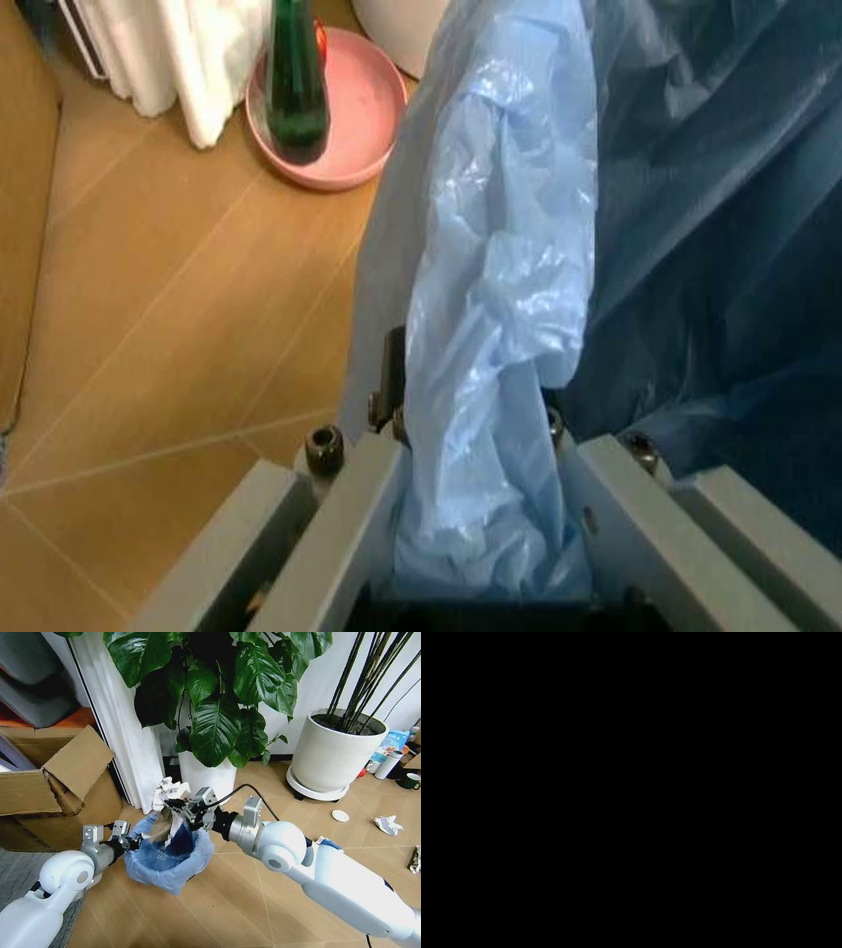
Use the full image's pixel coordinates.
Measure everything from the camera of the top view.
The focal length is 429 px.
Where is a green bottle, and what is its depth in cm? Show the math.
Location: (315, 111)
Edge pixels: (267, 82), (324, 82)
Apparent size = 324 - 267 = 57 px
Real size ~ 6.3 cm
Distance from the camera = focal length * real size / apparent size = 429 * 6.3 / 57 = 47.4 cm
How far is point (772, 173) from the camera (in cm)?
16.5
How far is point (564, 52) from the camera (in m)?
0.101
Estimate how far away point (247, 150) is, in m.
0.548
